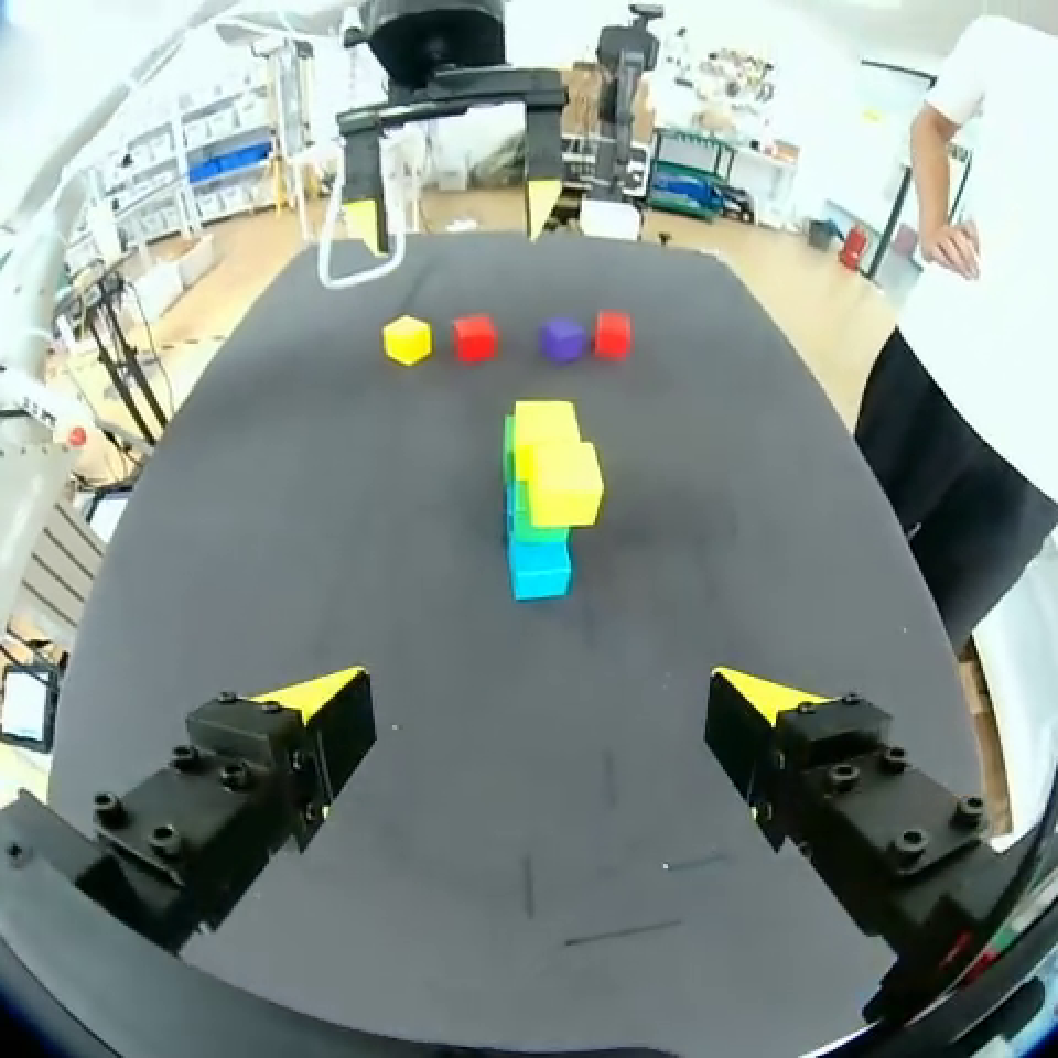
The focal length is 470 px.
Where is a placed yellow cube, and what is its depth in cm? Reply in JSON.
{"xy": [538, 419], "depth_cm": 23.4}
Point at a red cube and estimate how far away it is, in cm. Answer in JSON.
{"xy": [477, 336], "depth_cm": 38.7}
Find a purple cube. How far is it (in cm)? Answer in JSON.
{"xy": [565, 336], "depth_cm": 39.1}
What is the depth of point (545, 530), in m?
0.242
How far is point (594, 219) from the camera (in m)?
2.121
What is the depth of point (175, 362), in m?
1.564
